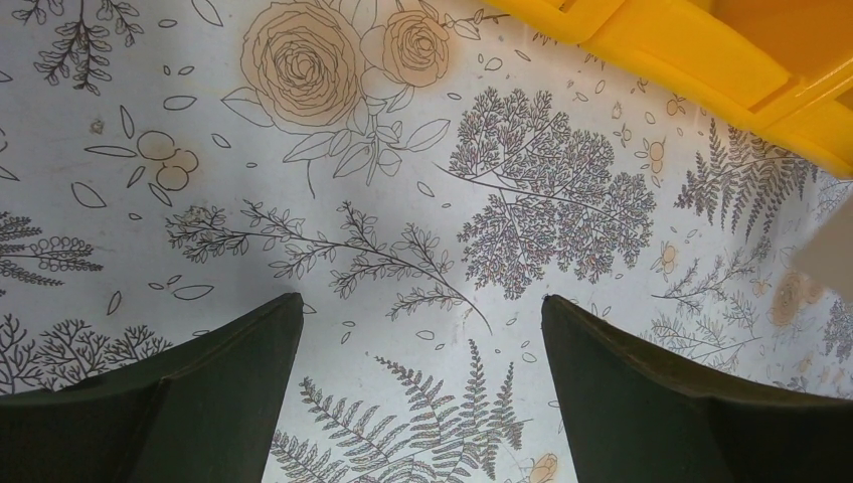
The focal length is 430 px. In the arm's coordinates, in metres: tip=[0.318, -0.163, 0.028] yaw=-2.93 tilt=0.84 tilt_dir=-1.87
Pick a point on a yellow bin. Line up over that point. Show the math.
Yellow bin: pixel (753, 55)
Going straight down, the gripper lands at: (397, 286)
Gap right in the picture ≈ 0.134 m
Gap up in the picture ≈ 0.091 m
Picture right, in the arm's axes = (cos(yaw), sin(yaw)) = (cos(-2.93), sin(-2.93)) = (-0.978, -0.210)
Picture up, in the arm's axes = (-sin(yaw), cos(yaw)) = (0.210, -0.978)
Move = gap right × picture right + gap up × picture up = 0.134 × (-0.978, -0.210) + 0.091 × (0.210, -0.978) = (-0.112, -0.117) m
New position = tip + move = (0.318, -0.163) + (-0.112, -0.117) = (0.206, -0.280) m
Distance to move = √((-0.112)² + (-0.117)²) = 0.162 m
Lined up already (within 0.02 m)? 0.162 ≥ 0.02, so no
